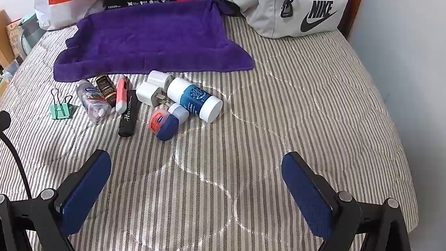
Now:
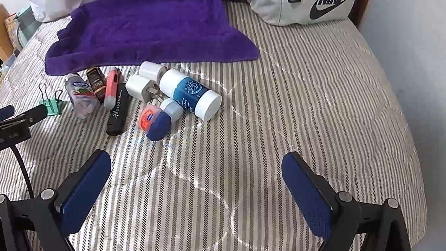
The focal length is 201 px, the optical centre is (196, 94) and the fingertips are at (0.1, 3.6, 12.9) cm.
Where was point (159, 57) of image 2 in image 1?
[164, 66]
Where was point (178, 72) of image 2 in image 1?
[184, 80]
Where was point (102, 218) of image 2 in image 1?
[116, 211]
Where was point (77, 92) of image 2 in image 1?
[90, 97]
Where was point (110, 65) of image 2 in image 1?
[118, 73]
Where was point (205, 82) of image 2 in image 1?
[207, 89]
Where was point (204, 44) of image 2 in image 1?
[204, 55]
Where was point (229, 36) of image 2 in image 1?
[227, 49]
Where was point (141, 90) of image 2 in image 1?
[150, 96]
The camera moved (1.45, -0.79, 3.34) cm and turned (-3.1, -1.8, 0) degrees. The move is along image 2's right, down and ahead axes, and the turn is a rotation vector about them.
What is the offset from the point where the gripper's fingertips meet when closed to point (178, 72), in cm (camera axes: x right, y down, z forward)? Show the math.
In image 1: (184, 80)
Lens distortion: small
Corrected for the turn = (184, 80) rotated by (3.1, 1.8, 0) degrees = (190, 69)
Disparity in x = 190 - 178 = 12 px
Pixels from centre = 190 - 196 = -6 px
Depth = (focal length * move right - pixels from centre * move ahead) / disparity = (201 * 1.45 - (-6) * 3.34) / 12 = (291.45 - (-20.04)) / 12 = 311.49 / 12 = 26.0 cm
Right of the camera = (x - centre x) * depth / focal length = (178 - 196) * 26.0 / 201 = -2.3 cm
Down from the camera = (y - centre y) * depth / focal length = (72 - 94) * 26.0 / 201 = -2.8 cm
From the fingertips = (right, down, depth) - fingertips = (-2.3, -2.8, 26.0) - (0.1, 3.6, 12.9) = (-2.4, -6.4, 13.1) cm
Between the fingers? no
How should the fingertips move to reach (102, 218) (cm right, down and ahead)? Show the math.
In image 1: (116, 211)
Lens distortion: too large to triangulate
Estimated depth ~ 17.4 cm
Right of the camera ~ -10.5 cm
Down from the camera ~ 13.8 cm
From the fingertips = (right, down, depth) - fingertips = (-10.5, 13.8, 17.4) - (0.1, 3.6, 12.9) = (-10.6, 10.2, 4.5) cm
Between the fingers? no
